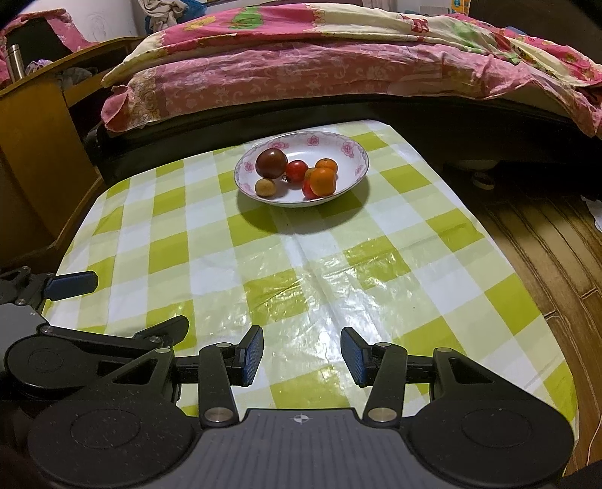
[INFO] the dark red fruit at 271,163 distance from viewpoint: 13 inches
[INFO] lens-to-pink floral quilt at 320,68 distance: 16 inches
